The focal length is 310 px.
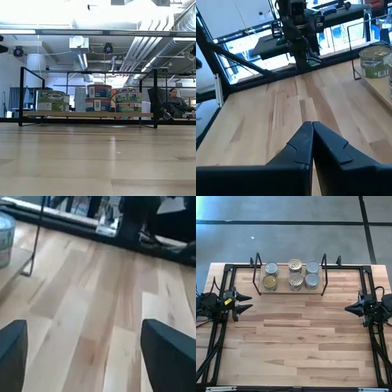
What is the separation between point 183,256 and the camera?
0.76m

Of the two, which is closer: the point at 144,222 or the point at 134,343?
the point at 134,343

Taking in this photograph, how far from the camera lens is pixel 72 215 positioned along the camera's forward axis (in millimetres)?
861

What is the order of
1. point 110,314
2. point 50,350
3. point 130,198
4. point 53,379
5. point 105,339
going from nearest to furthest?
1. point 53,379
2. point 50,350
3. point 105,339
4. point 110,314
5. point 130,198

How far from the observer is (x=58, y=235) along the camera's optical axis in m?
0.74

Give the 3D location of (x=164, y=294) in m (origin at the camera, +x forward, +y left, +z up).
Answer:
(0.599, -0.123, 0.000)

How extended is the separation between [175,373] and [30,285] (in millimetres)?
449

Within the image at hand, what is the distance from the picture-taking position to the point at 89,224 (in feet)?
2.66

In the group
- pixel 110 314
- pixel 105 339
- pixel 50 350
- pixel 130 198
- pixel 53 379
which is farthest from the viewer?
pixel 130 198

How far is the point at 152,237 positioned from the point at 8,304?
17.67 inches

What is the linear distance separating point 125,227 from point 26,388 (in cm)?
51.6

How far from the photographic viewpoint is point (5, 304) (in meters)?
0.45

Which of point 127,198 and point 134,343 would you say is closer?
point 134,343

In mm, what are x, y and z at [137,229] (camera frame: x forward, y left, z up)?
(746, -91, 156)

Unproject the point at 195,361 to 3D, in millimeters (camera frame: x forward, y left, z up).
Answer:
(77, -23, -16)

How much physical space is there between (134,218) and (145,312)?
0.30 meters

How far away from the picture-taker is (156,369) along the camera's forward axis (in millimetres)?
97

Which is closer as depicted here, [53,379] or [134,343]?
[53,379]

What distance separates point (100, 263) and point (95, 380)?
1.114 ft

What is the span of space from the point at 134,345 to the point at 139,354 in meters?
0.02

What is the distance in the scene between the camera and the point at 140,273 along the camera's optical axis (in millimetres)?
658

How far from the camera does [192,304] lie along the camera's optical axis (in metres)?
0.59

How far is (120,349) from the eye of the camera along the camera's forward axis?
426 millimetres
